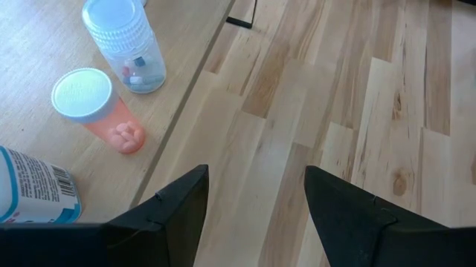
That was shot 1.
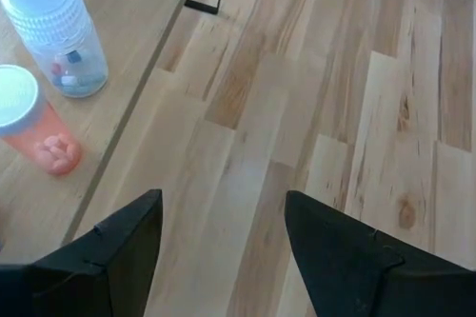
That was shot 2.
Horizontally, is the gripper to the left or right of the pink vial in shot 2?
right
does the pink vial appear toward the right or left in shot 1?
left
